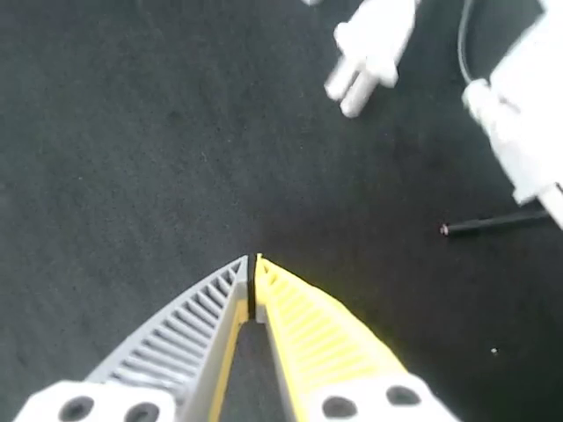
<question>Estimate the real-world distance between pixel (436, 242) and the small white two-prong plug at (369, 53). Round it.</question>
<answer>Around 6 cm.</answer>
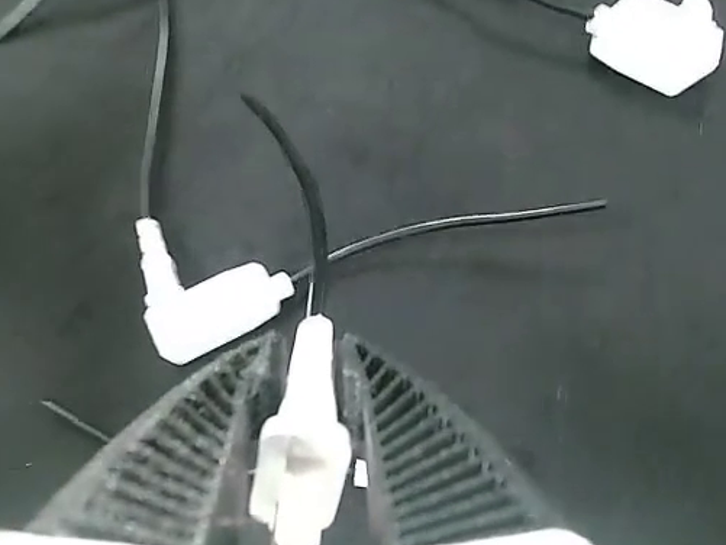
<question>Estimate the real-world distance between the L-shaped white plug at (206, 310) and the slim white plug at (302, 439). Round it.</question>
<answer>Around 14 cm.</answer>
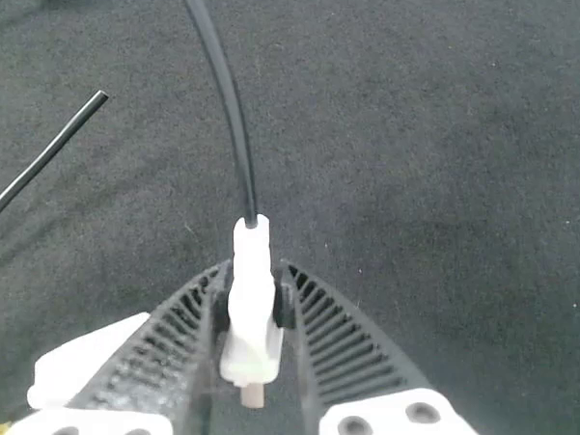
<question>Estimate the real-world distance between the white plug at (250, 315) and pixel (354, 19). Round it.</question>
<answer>Around 18 cm.</answer>
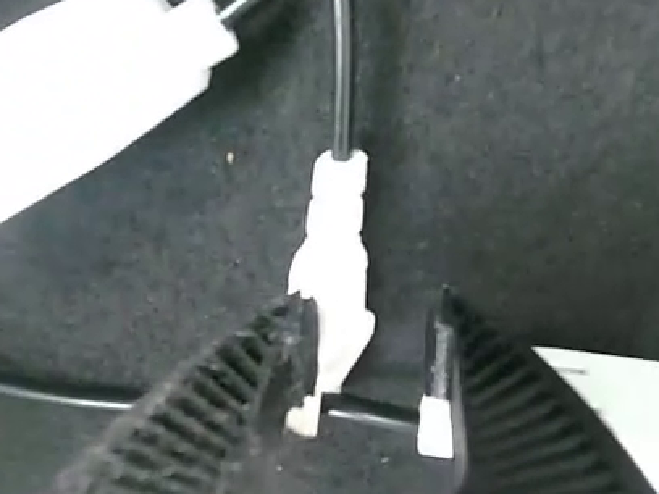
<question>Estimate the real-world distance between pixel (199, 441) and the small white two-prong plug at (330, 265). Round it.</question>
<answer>Around 4 cm.</answer>
